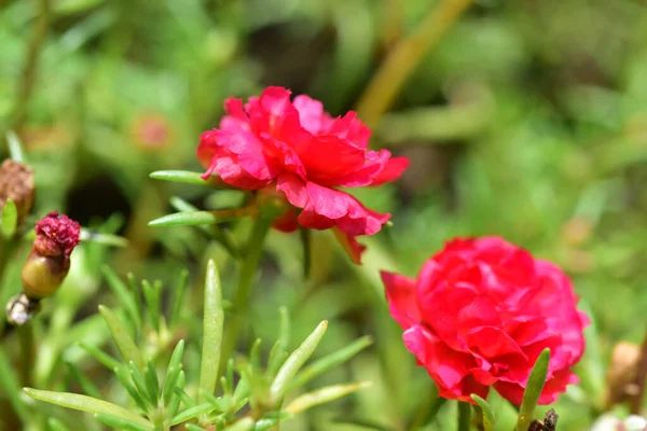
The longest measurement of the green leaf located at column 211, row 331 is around 23 millimetres.
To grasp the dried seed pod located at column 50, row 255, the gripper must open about 7 millimetres.
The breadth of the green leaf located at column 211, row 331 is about 3 millimetres.
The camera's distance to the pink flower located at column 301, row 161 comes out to 166 millimetres.
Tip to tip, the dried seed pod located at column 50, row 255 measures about 15 millimetres.
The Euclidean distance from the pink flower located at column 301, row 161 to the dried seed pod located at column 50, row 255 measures 44 millimetres.
